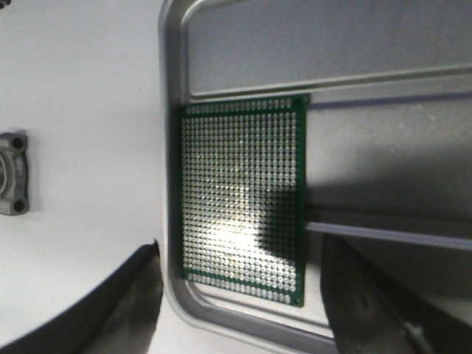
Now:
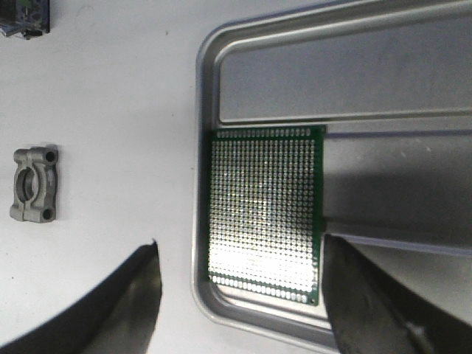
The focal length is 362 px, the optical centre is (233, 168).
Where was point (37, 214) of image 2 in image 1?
[7, 206]
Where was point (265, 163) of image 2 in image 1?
[240, 142]
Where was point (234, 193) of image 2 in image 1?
[208, 179]
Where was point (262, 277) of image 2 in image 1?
[241, 274]
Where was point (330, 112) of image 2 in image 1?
[314, 77]
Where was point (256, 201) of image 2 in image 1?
[232, 187]
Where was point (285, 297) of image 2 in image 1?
[266, 297]
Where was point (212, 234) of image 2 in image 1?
[186, 226]
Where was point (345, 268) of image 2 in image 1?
on the gripper
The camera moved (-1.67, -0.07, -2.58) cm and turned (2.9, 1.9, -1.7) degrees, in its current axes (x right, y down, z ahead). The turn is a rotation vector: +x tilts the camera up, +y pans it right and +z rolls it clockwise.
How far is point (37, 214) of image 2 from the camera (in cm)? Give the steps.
Match in image 1: (7, 206)
Lens distortion: small
Corrected for the turn = (7, 206) rotated by (-2.9, -1.9, 1.7) degrees = (-13, 219)
Parallax in x = -13 - 37 = -50 px
Pixels from centre = -13 - 233 = -246 px
Depth = (focal length * move right - pixels from centre * move ahead) / parallax = (362 * (-1.67) - (-246) * (-2.58)) / (-50) = (-604.54 - 634.68) / (-50) = -1239.22 / (-50) = 24.8 cm
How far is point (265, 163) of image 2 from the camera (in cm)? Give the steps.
Match in image 1: (240, 142)
Lens distortion: small
Corrected for the turn = (240, 142) rotated by (-2.9, -1.9, 1.7) degrees = (228, 160)
Parallax in x = 228 - 265 = -37 px
Pixels from centre = 228 - 233 = -5 px
Depth = (focal length * move right - pixels from centre * move ahead) / parallax = (362 * (-1.67) - (-5) * (-2.58)) / (-37) = (-604.54 - 12.9) / (-37) = -617.44 / (-37) = 16.7 cm
